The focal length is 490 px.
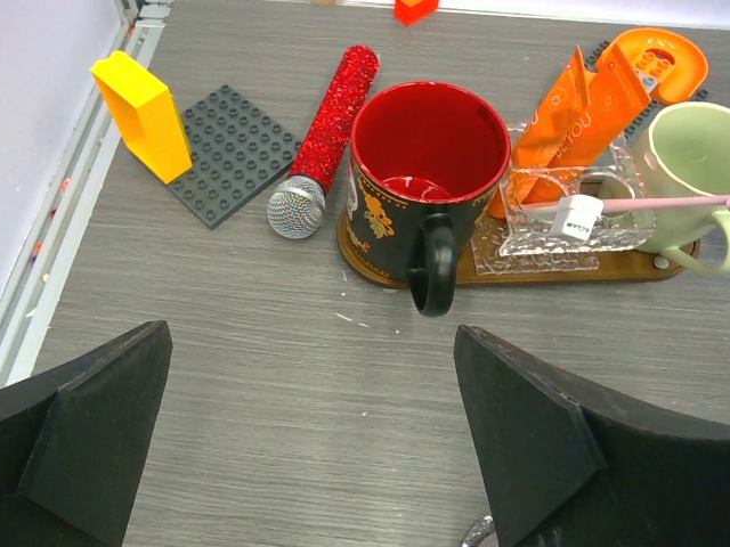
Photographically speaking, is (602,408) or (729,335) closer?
(602,408)

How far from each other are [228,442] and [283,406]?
0.048m

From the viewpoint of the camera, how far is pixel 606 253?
16.80 inches

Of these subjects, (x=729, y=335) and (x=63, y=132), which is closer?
(x=729, y=335)

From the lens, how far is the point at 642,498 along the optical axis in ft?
0.222

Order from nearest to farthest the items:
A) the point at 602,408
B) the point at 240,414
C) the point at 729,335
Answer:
the point at 602,408, the point at 240,414, the point at 729,335

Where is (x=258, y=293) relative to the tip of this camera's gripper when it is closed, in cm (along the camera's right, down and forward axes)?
(-7.5, -0.2, 26.8)

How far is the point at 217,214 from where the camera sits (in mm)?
440

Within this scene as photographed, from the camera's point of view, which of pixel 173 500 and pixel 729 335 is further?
pixel 729 335

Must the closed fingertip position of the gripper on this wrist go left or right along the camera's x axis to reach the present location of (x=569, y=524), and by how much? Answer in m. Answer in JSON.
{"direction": "right", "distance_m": 0.052}

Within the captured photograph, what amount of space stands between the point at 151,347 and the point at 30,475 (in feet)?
0.187

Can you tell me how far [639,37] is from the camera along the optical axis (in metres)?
0.551

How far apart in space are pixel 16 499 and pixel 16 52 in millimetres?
521

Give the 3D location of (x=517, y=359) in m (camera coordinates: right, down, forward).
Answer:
(0.034, 0.019, 0.114)

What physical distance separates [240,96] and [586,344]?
0.404m

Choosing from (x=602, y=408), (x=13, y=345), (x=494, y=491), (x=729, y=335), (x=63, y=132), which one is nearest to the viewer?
(x=602, y=408)

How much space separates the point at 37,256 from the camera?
17.60 inches

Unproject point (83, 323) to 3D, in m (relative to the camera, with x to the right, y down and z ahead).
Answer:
(-0.237, 0.042, 0.393)

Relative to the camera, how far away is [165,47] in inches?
21.51

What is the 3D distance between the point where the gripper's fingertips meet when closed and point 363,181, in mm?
183

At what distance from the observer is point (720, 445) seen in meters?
0.056

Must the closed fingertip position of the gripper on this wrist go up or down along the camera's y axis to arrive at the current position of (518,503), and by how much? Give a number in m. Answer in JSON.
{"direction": "down", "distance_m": 0.030}

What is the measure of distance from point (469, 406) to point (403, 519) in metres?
0.249

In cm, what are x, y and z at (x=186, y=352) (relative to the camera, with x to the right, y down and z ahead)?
(-14.5, 6.4, 38.8)

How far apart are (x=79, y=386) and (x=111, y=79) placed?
0.368 metres

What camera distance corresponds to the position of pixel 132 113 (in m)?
0.382

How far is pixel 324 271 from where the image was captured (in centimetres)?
43.0
